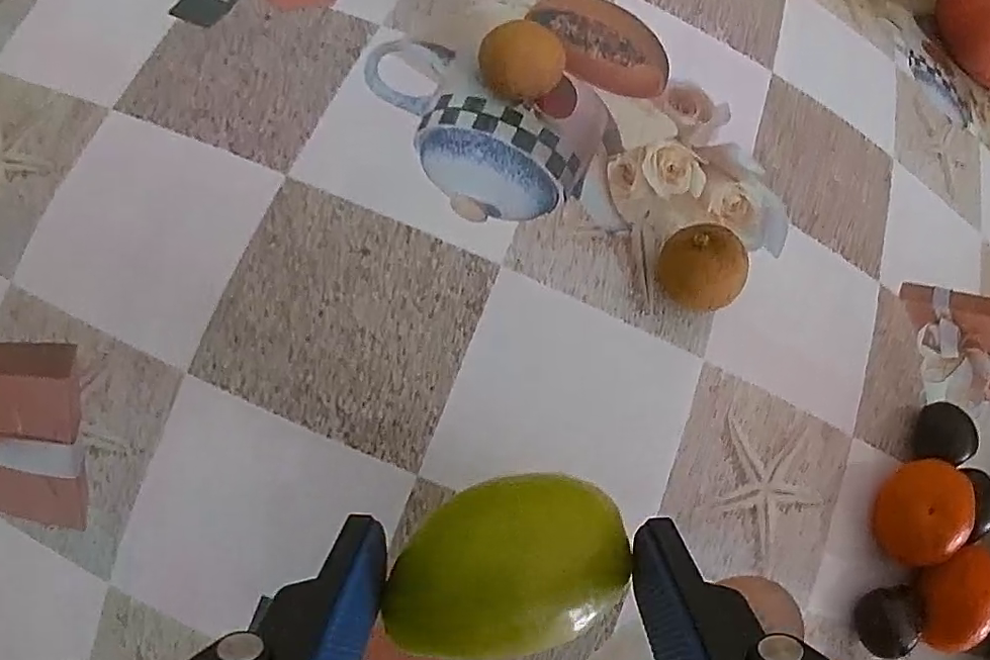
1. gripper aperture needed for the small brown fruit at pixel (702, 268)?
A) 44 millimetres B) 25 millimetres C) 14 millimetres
B
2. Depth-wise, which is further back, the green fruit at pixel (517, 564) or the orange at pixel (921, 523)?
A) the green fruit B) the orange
B
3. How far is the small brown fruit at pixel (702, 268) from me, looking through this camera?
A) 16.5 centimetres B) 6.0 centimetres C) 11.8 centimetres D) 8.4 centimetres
A
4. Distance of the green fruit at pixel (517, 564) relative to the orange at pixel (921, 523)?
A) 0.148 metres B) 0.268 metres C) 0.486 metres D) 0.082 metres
A
